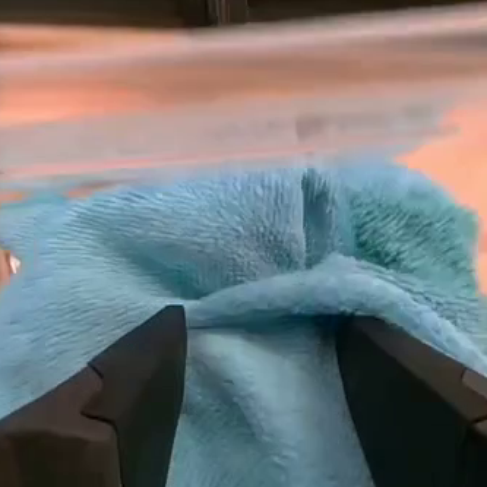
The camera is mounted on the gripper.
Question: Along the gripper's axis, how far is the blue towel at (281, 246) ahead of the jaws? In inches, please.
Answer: 0.6 inches

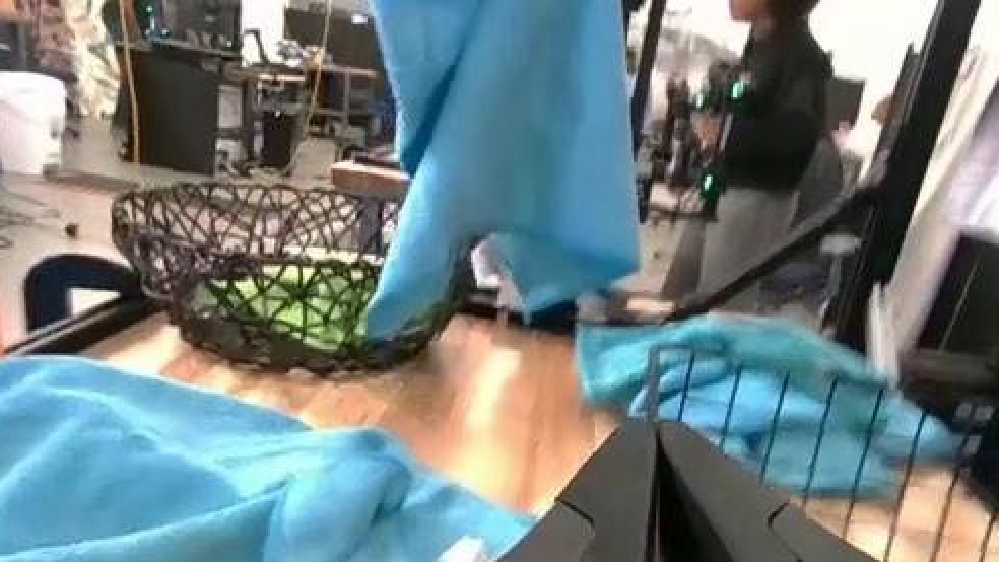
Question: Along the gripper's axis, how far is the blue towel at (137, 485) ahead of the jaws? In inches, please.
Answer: 6.1 inches

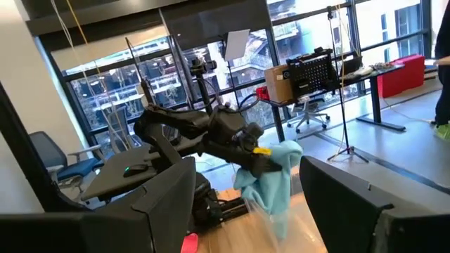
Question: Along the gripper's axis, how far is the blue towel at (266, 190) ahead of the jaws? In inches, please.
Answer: 13.1 inches

